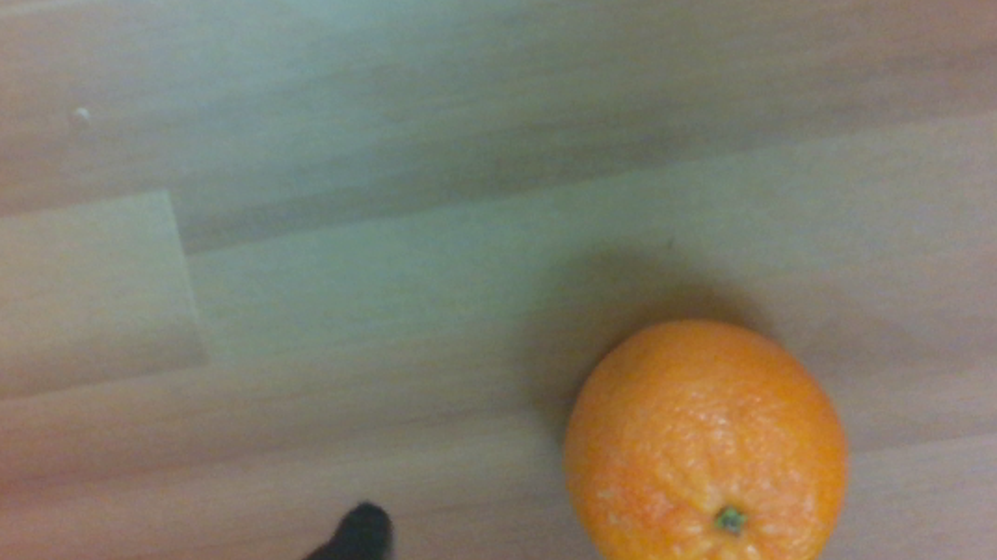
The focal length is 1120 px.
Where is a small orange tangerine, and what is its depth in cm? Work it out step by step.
Position in the image: (704, 453)
Edges: (564, 450), (847, 450)
Apparent span = 847 - 564 = 283 px
Actual span ≈ 5.1 cm
Depth = focal length · actual span / apparent span = 1120 · 5.1 / 283 = 20.2 cm
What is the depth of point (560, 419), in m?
0.238
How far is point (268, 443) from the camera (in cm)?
24.3
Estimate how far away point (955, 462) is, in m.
0.234
